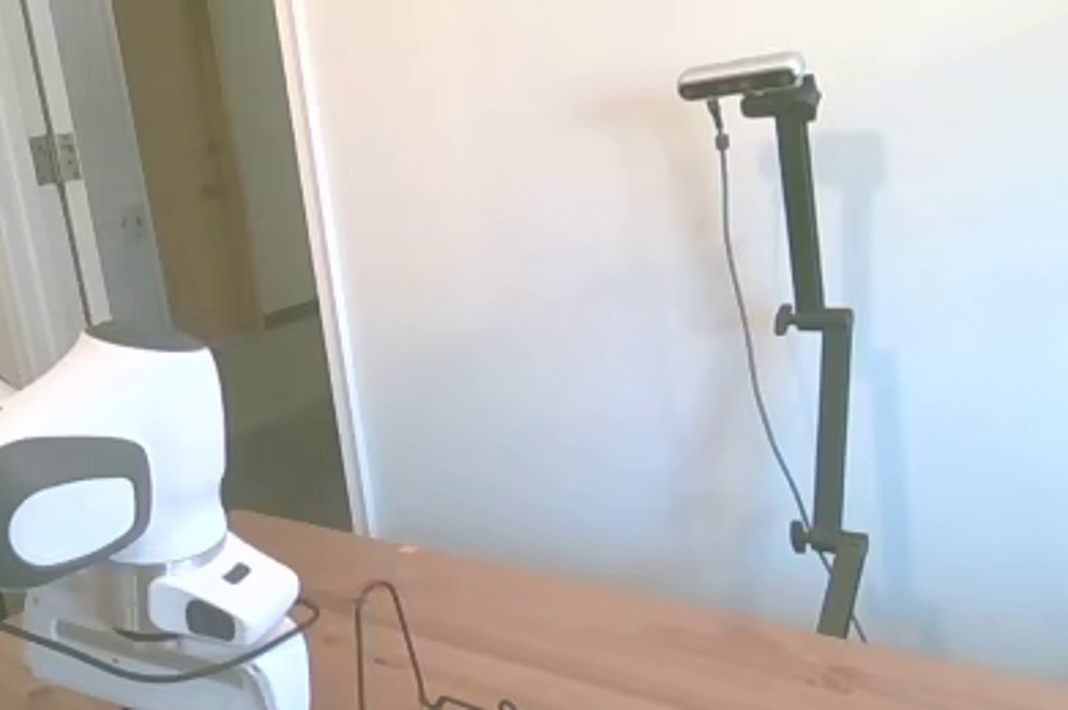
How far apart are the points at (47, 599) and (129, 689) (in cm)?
7.9
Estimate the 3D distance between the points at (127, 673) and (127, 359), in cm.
22.2
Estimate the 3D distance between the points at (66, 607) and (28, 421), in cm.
17.9
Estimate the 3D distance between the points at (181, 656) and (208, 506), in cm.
10.2
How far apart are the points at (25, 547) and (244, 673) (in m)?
0.166
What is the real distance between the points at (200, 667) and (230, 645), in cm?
4.2
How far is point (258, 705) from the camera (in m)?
0.654
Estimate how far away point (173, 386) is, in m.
0.602
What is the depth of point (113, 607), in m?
0.641
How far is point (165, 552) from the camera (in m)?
0.628
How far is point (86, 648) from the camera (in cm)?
69.7
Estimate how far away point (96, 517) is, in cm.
57.1
